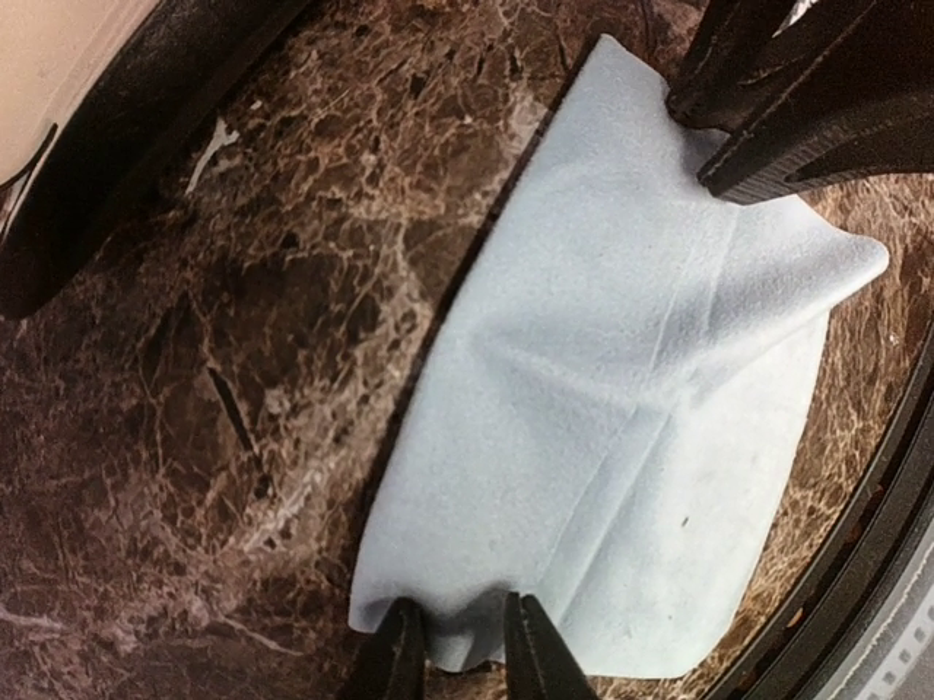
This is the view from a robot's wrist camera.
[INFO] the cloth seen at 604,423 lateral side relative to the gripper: right
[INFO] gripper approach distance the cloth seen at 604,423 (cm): 1.9
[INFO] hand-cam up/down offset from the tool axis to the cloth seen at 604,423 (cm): up 3.5
